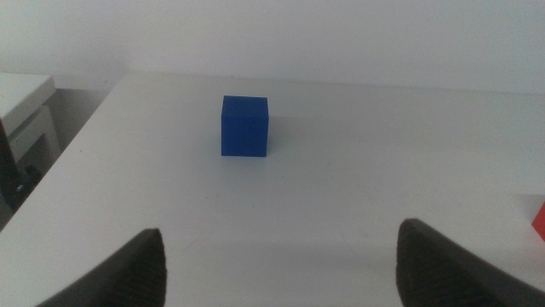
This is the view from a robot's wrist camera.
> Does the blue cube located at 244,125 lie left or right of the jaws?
Left.
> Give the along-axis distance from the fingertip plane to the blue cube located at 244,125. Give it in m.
Around 0.297 m.
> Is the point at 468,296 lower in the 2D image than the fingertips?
Yes.
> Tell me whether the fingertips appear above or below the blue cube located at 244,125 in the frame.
Below.
